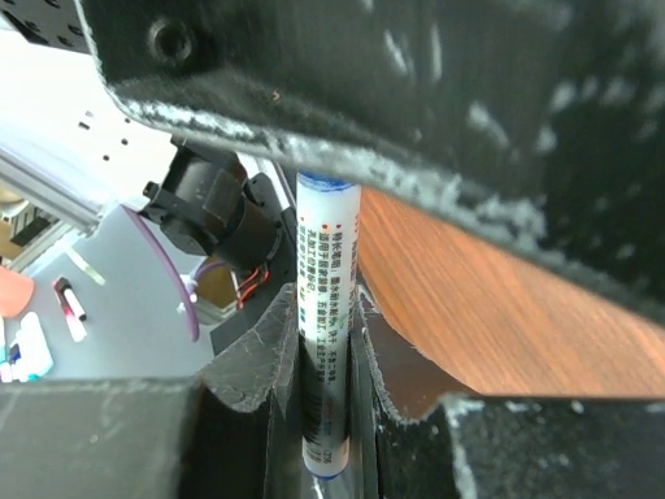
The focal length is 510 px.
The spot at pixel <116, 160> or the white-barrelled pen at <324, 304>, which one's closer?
the white-barrelled pen at <324, 304>

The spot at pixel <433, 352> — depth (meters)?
roughly 0.381 m

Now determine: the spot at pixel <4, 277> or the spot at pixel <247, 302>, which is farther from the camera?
the spot at pixel <4, 277>

